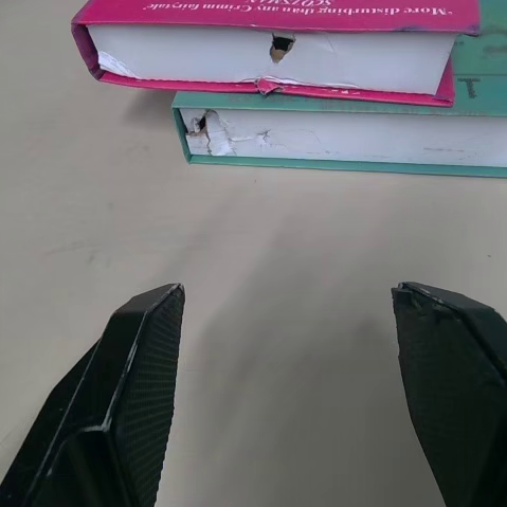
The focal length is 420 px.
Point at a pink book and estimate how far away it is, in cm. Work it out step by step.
Location: (358, 50)
Endpoints: (80, 52), (449, 52)
Apparent span = 449 - 80 = 369 px
Actual span: about 14.6 cm
Distance = focal length * actual span / apparent span = 420 * 14.6 / 369 = 16.6 cm
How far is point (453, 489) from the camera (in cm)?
7.0
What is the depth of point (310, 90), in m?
0.17
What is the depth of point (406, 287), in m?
0.10
